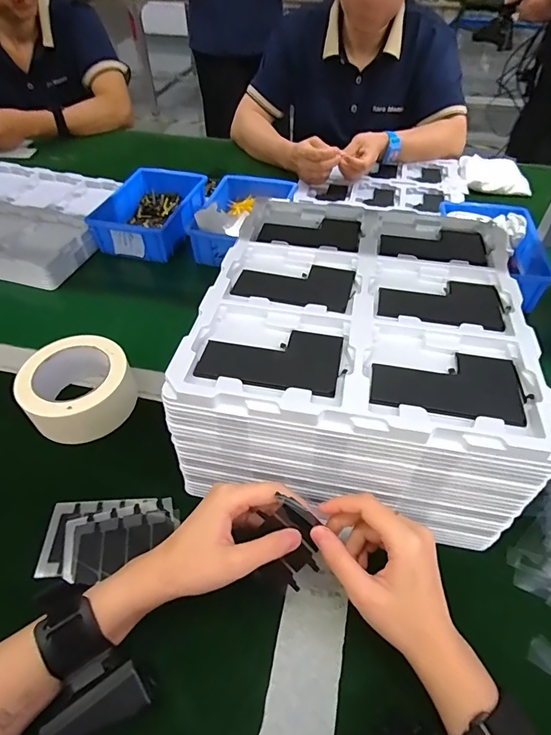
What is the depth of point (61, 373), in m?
0.43
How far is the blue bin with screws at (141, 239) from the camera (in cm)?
72.0
